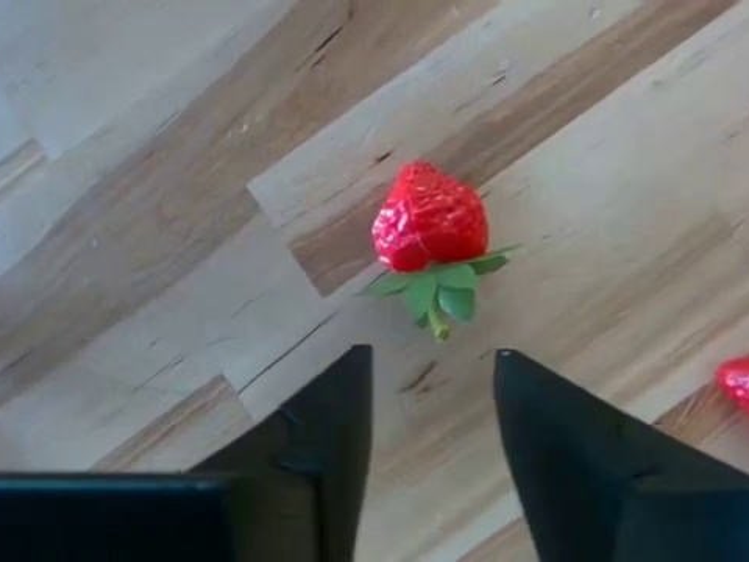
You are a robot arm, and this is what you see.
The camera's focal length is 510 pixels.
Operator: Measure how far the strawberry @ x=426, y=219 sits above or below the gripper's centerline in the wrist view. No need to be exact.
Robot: 28 mm up
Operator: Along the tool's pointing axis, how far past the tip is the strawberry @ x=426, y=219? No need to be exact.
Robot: Around 28 mm
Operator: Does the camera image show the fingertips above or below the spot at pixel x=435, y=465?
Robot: Above
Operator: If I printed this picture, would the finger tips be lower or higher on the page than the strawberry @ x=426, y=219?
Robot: Lower
